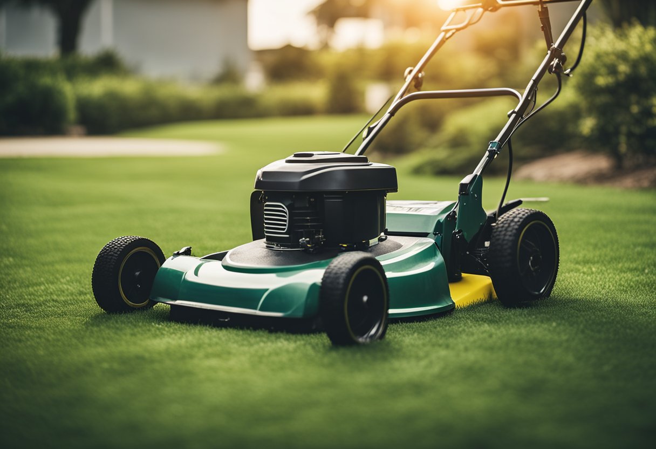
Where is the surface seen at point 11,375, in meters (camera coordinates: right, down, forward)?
(-1.36, 0.65, 3.56)

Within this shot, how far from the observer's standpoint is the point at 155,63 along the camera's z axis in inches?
1508

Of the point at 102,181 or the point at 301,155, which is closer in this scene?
the point at 301,155

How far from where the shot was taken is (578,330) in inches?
165

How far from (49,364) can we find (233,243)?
3792mm

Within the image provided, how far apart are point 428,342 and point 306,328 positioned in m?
0.61

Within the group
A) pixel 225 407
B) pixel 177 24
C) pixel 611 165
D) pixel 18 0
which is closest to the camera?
pixel 225 407

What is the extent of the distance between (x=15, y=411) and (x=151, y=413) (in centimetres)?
53

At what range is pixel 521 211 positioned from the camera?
4809 millimetres

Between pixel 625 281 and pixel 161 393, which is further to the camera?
pixel 625 281

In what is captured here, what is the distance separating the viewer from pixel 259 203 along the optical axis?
5.05 m

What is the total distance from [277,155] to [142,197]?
779 cm

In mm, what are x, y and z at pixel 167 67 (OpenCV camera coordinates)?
(-7540, -7388, 38844)

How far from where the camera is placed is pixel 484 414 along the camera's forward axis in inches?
118

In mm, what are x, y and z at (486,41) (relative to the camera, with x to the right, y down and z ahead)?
(6924, -7986, 36156)

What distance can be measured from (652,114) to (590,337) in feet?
28.0

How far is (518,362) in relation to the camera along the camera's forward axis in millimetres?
3627

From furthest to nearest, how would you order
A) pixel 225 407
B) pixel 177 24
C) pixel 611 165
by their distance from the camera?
1. pixel 177 24
2. pixel 611 165
3. pixel 225 407

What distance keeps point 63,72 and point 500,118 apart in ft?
59.5

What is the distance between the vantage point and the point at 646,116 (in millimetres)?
11641

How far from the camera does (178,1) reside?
39.0m

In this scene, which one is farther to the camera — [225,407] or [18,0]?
[18,0]

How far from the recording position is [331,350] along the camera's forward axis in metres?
3.81
